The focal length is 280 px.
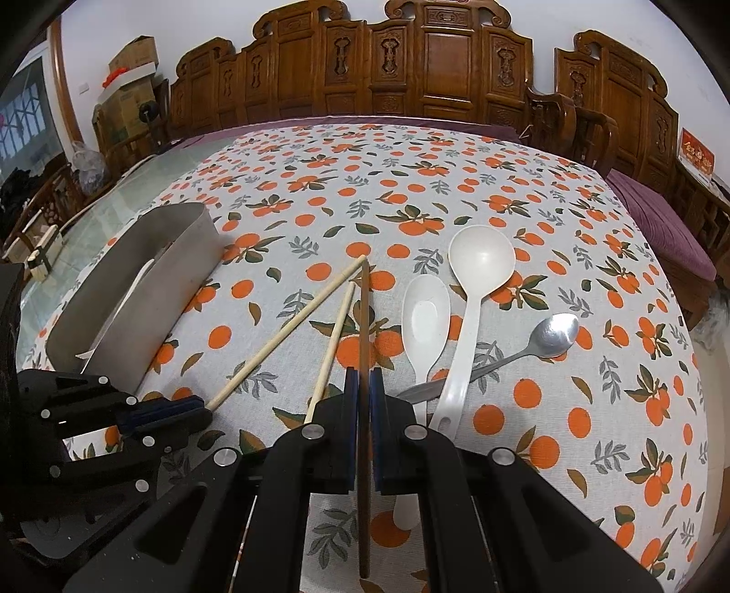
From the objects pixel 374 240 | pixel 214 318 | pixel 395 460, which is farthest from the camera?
pixel 374 240

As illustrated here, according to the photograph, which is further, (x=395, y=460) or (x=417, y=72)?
(x=417, y=72)

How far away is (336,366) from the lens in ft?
0.571

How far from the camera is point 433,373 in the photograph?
0.166 meters

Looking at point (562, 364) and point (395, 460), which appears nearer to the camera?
point (395, 460)

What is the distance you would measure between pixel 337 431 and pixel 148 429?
11.2 centimetres

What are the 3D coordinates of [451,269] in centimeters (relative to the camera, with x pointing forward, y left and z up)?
(22.1, -7.2, 3.1)

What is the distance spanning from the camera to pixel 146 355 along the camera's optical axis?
17.4 centimetres

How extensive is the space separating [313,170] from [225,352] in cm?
29.4

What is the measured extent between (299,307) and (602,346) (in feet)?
0.794

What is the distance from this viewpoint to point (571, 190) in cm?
32.0

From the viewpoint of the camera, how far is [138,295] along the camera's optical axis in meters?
0.162

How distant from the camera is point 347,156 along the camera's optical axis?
39.3 centimetres

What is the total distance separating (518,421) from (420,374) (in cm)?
6.9

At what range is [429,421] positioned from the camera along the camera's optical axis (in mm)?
148

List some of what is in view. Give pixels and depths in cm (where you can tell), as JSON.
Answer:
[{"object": "big white ladle", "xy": [475, 292], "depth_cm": 19.1}, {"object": "metal spoon", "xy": [543, 340], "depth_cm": 16.1}, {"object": "dark brown chopstick", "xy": [364, 329]}, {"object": "smaller white spoon", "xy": [424, 319], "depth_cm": 17.8}]

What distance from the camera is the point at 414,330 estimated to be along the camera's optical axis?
0.581ft

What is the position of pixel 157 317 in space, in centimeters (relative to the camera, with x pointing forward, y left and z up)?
(18.3, 16.7, -0.8)
